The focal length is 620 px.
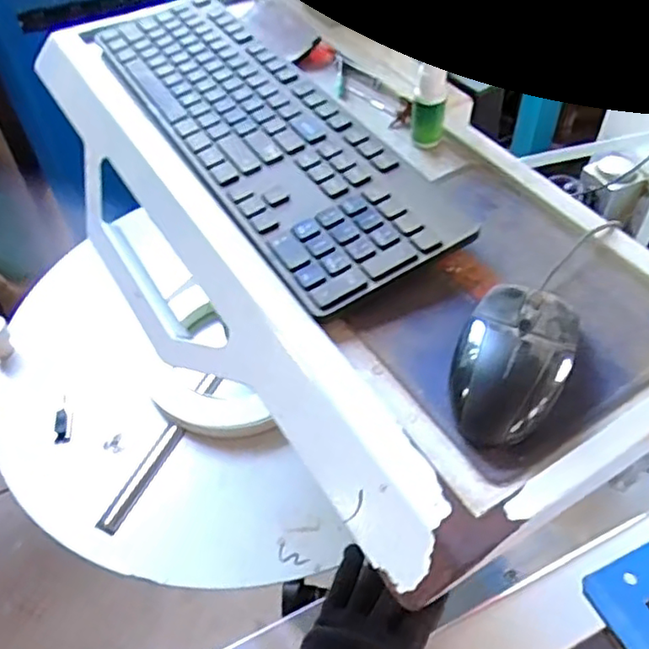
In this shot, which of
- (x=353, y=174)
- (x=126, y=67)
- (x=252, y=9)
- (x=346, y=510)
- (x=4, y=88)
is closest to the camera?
(x=346, y=510)

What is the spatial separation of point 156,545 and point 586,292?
49.8 cm

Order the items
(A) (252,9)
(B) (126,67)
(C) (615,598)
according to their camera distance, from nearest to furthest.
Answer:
1. (C) (615,598)
2. (B) (126,67)
3. (A) (252,9)

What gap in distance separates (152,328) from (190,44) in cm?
29.1

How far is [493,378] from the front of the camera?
1.058ft

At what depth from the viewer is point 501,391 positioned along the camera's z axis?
322 millimetres

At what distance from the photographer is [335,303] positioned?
0.378m

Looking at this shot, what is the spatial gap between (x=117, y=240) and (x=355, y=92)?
0.245 metres

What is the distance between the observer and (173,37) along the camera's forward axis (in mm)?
583

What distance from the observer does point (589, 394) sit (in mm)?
350

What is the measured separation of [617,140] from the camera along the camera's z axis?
1.102m

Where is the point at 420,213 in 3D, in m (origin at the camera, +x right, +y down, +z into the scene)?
(0.064, -0.074, 0.413)

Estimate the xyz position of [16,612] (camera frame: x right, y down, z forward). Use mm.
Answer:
(-690, 645, 1387)

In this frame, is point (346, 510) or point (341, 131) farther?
point (341, 131)

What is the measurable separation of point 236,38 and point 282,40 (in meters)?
0.043

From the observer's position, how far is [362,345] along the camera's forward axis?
14.67 inches

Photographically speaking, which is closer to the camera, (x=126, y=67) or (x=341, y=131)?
(x=341, y=131)

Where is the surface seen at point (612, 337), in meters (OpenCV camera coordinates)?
(0.175, 0.008, 0.375)

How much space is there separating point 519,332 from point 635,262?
133 millimetres

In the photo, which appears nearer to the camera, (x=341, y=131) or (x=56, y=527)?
(x=341, y=131)

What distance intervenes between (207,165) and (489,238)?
214mm

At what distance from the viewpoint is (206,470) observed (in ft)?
2.319

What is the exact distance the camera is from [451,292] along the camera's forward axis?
1.316ft
